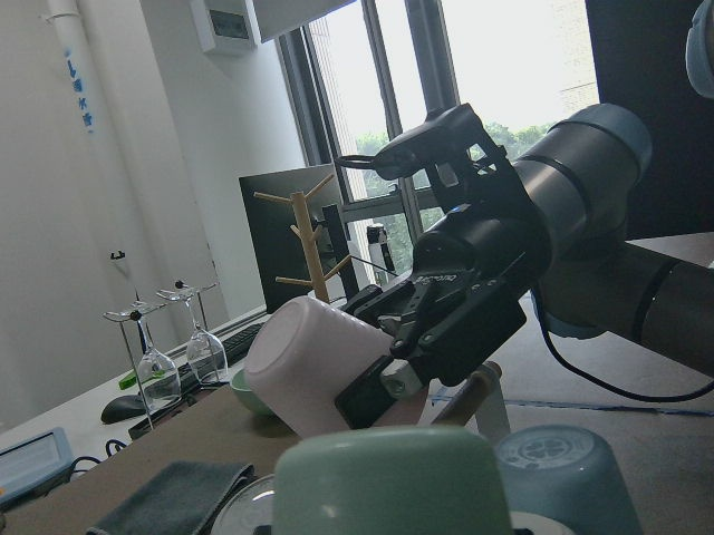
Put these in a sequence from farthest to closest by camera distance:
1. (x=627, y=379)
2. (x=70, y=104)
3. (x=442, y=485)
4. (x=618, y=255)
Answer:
(x=70, y=104) → (x=627, y=379) → (x=618, y=255) → (x=442, y=485)

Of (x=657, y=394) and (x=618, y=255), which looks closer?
(x=618, y=255)

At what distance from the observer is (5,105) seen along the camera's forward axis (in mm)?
2451

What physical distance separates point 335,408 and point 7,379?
2.732 m

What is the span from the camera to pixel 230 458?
63.5 centimetres

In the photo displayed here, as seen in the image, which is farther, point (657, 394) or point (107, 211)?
point (107, 211)

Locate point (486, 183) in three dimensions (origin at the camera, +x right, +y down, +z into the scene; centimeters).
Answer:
(8.6, -5.8, 34.3)

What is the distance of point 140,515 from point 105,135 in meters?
2.363

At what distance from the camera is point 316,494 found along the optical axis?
4.52 inches

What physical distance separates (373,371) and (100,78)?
2743mm

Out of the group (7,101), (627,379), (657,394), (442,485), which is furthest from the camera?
(7,101)

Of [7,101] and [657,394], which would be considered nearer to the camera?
[657,394]

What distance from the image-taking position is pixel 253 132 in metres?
2.902

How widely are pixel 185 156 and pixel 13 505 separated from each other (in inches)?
74.12

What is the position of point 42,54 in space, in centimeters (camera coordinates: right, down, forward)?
(-158.3, -109.1, 259.7)

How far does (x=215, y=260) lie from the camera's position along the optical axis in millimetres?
2576

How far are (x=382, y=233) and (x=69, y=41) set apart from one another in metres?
1.861

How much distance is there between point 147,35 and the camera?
232.7 cm

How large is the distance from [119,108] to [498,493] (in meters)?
2.792

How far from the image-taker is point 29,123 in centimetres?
254.1

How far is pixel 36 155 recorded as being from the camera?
256.5cm

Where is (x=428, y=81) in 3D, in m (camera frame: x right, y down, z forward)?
(0.391, -1.033, 2.839)

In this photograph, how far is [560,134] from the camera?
1.310 ft
